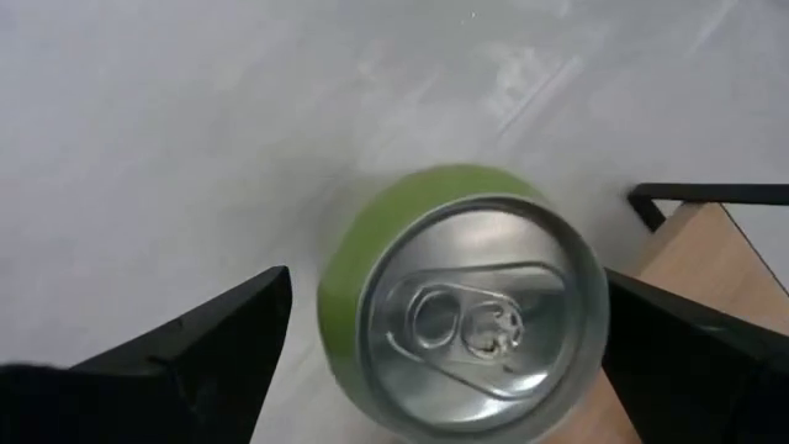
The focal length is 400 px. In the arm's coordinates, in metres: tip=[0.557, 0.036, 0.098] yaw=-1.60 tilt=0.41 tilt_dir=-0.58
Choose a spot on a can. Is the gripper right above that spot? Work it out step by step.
Can: at (464, 290)
Going straight down, the gripper lands at: (432, 291)
Gap right in the picture: about -0.001 m
Gap up in the picture: about 0.004 m
Picture right, in the arm's axes = (cos(yaw), sin(yaw)) = (cos(-1.60), sin(-1.60)) = (-0.029, -1.000)
Picture up, in the arm's axes = (-sin(yaw), cos(yaw)) = (1.000, -0.029)
Move = gap right * picture right + gap up * picture up = -0.001 * (-0.029, -1.000) + 0.004 * (1.000, -0.029) = (0.004, 0.001) m
Target = tip + move = (0.557, 0.036) + (0.004, 0.001) = (0.561, 0.037) m
Length of the move = sqrt(0.004^2 + 0.001^2) = 0.004 m
Lined up (within 0.02 m)? 0.004 < 0.02, so yes
